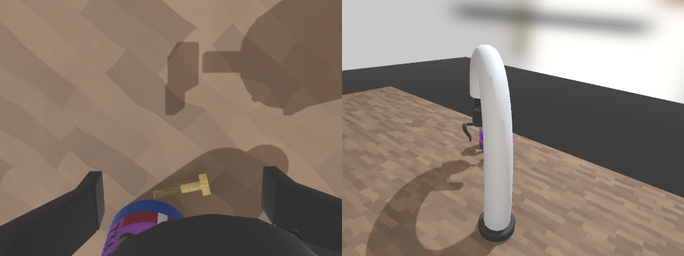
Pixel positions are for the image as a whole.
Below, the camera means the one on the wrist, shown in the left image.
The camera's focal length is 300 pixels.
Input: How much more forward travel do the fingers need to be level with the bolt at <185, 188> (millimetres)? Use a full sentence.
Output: Along where the gripper points, the separation between its tips and the bolt at <185, 188> is 62 mm.
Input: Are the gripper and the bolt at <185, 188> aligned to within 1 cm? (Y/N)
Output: N
